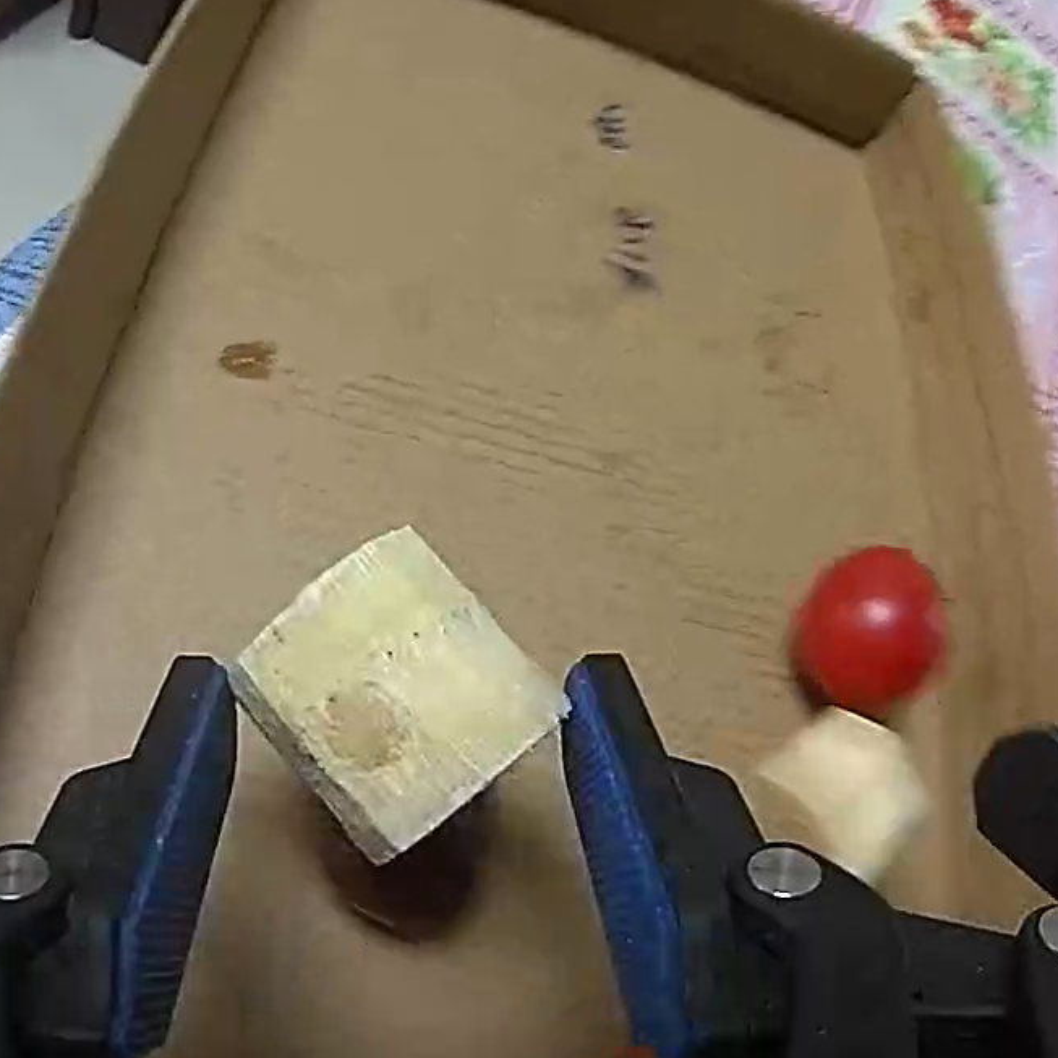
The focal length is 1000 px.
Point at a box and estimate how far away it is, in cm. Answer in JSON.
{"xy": [188, 141], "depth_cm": 21.0}
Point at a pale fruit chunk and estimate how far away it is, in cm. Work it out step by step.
Location: (394, 716)
Edges: (308, 584), (479, 794)
Size in pixels = √((479 − 308)² + (794 − 584)²) = 271 px
True size ≈ 3.1 cm
Distance from the camera = focal length × true size ÷ size in pixels = 1000 × 3.1 ÷ 271 = 11.4 cm
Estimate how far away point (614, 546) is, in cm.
19.3
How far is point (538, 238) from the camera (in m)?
0.232
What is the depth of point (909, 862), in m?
0.173
